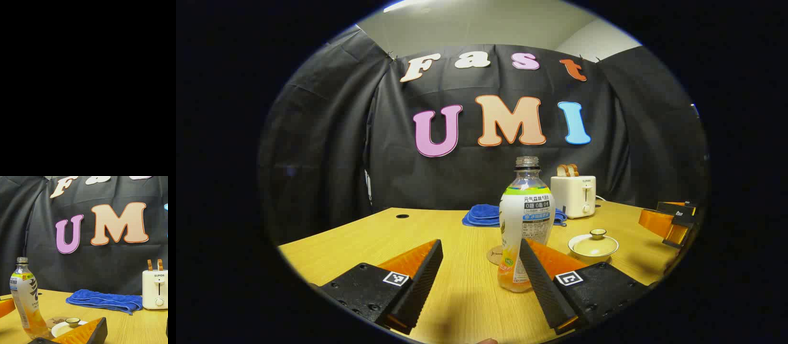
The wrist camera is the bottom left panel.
**Give me the range from the camera to the lidded teacup at pixel (71, 325). Report lengths in cm.**
18.6 cm

**How much is the distance from the cream toaster at pixel (158, 289) to the folded blue cloth at pixel (103, 300)? Report lengths in cm.**
22.7 cm

**Give the depth of the cream toaster at pixel (158, 289) relative to the camera. Report lengths in cm.**
36.0 cm

**Along the viewing direction, how far away is pixel (142, 181)? Report lengths in cm.**
80.2 cm

